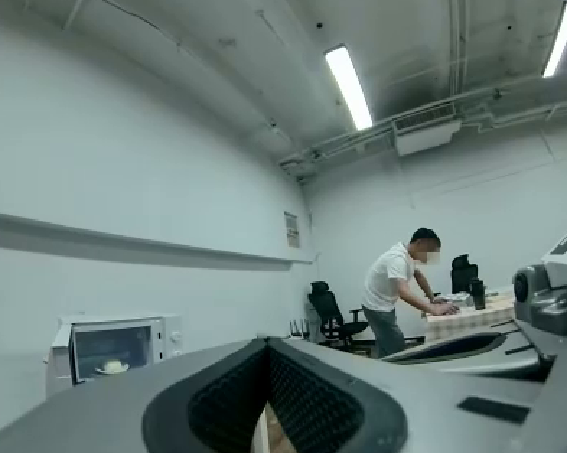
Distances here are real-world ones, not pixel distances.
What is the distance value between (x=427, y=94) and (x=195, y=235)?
140.52 inches

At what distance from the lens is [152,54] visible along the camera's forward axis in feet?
4.805

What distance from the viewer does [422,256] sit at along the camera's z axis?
161.8cm

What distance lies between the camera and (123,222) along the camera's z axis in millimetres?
1204

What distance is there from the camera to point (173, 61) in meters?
1.608

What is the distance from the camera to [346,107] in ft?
8.393

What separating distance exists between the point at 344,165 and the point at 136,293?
363.3 cm

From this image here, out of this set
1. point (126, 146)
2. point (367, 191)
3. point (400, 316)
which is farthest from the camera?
point (367, 191)

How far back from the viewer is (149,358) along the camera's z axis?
2.169 ft

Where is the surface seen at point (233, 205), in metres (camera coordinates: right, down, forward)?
(-0.529, -0.224, 2.246)

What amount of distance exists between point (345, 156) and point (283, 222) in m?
1.680

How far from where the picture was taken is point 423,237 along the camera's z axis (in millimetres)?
1612

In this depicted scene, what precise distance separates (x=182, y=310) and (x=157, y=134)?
149.4cm

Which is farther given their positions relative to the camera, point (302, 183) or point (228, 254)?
point (302, 183)

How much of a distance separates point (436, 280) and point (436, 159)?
1.880 m

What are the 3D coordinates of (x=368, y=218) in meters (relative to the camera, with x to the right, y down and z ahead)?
(1.390, -0.135, 3.475)

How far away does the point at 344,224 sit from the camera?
364.4 cm

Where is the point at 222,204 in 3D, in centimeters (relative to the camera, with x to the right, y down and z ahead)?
(-60.0, -22.7, 210.6)

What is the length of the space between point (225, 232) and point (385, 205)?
261.0cm

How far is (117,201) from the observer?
1.200 meters

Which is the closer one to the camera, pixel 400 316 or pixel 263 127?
pixel 263 127

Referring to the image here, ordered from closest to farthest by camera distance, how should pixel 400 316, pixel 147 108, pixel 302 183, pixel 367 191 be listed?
pixel 147 108 < pixel 400 316 < pixel 367 191 < pixel 302 183
